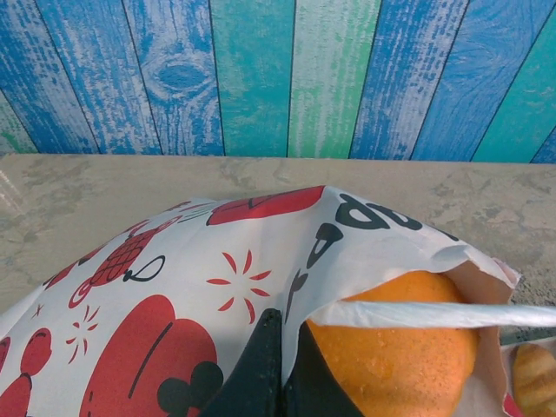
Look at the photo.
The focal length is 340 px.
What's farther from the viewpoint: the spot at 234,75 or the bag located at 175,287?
The spot at 234,75

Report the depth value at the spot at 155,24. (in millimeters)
Approx. 386 mm

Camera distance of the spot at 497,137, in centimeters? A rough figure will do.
Approx. 49 cm

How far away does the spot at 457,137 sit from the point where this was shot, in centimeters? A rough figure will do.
Approx. 49 cm

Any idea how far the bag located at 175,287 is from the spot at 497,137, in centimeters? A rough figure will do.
Approx. 53 cm

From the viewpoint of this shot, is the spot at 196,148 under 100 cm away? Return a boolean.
True

